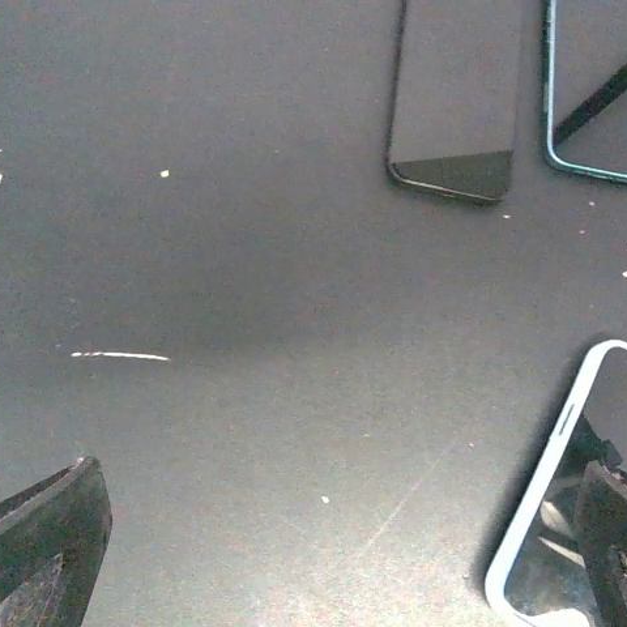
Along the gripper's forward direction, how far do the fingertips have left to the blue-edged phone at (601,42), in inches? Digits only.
11.0
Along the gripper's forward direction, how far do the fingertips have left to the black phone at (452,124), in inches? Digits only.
9.0
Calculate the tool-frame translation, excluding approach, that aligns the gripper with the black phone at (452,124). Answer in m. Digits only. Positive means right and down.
[+0.058, -0.046]
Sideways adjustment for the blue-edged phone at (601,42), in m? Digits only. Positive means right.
+0.155
